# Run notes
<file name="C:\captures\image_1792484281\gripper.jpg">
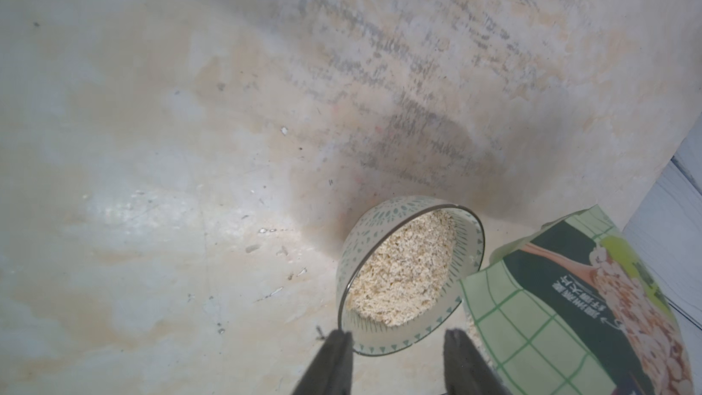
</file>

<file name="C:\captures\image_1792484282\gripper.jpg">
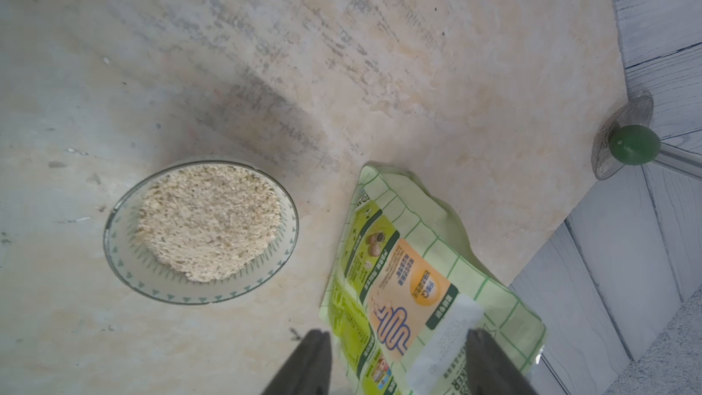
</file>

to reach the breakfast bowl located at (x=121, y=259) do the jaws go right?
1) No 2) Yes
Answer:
1)
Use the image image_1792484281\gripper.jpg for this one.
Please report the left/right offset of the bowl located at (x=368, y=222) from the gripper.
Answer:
left: 0.012 m
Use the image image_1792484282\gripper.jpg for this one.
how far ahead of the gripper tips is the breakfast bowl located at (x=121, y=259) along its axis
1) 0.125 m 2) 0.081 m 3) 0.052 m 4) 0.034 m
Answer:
2)
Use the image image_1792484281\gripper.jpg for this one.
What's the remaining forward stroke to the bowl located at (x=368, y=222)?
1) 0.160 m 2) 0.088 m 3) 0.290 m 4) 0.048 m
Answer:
2)
